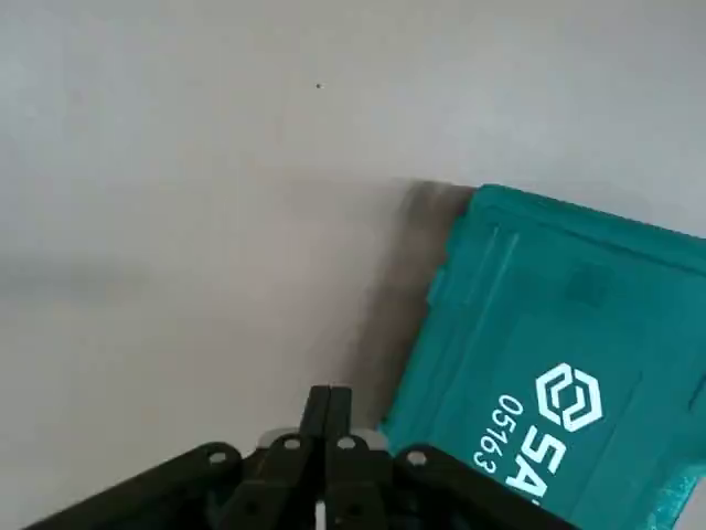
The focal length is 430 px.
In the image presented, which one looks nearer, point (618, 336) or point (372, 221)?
point (618, 336)

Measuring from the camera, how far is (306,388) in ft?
1.395

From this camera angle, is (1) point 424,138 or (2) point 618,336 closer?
(2) point 618,336

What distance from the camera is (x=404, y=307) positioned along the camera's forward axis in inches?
16.75

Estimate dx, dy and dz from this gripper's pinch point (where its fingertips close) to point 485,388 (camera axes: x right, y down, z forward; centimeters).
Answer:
(9.5, 2.7, 12.6)

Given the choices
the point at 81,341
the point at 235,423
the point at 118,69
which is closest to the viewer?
the point at 118,69

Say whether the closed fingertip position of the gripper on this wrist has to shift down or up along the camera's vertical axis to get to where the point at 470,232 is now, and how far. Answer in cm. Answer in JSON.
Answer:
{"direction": "up", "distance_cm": 7.8}

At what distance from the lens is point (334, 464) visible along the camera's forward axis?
0.101 metres

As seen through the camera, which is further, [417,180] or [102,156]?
[417,180]

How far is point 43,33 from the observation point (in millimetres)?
300

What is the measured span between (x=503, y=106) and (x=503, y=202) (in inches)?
6.09

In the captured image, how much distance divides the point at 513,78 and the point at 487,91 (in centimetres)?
2.9

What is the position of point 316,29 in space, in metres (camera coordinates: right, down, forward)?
(-0.031, -0.193, 0.340)

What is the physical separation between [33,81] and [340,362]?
337mm

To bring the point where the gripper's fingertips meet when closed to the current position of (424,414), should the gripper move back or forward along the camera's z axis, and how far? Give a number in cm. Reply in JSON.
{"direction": "forward", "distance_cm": 15.1}

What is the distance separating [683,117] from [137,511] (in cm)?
57.1

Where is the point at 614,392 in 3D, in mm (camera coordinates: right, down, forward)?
(144, 67, 235)

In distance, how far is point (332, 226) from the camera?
0.386 metres

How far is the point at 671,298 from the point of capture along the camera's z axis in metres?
0.221

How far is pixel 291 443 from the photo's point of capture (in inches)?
4.33

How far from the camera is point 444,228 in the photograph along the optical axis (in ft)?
1.353

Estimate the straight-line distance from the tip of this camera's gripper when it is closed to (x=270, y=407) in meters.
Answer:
0.290

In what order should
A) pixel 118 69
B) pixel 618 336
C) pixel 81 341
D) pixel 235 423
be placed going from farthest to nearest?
pixel 235 423 → pixel 81 341 → pixel 118 69 → pixel 618 336

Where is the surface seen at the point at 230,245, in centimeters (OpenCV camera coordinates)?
(-10.8, -2.2, 37.1)

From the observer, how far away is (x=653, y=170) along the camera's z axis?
1.499ft

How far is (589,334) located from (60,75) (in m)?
0.397

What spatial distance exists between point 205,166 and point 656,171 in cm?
46.2
